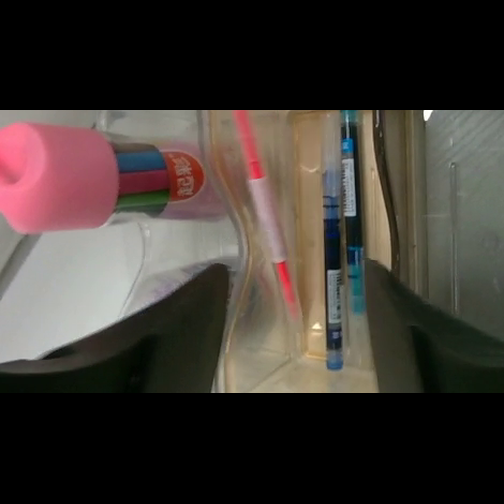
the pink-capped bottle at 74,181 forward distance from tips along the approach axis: 2.7cm
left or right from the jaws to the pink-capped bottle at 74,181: left
